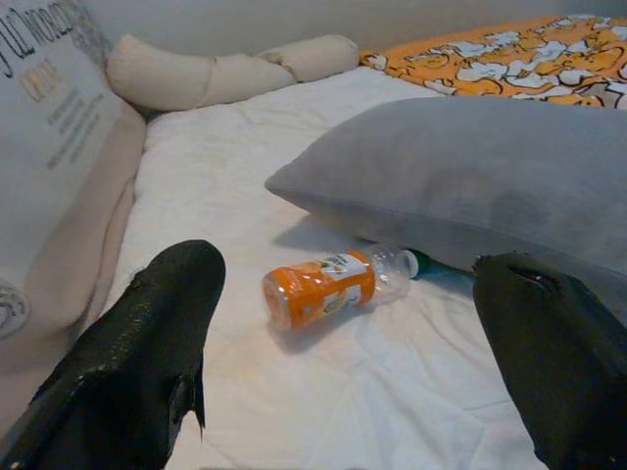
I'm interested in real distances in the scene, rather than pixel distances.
distance from the spot at [75, 65] to the spot at [475, 448] is roughly 93.2cm
The range from the camera to the spot at [475, 448] is 30.2cm.
Comparing how far the spot at [409, 337] and the spot at [355, 242] are from the camera, the farther is the spot at [355, 242].
The spot at [75, 65] has a depth from the camera of 80.0cm.
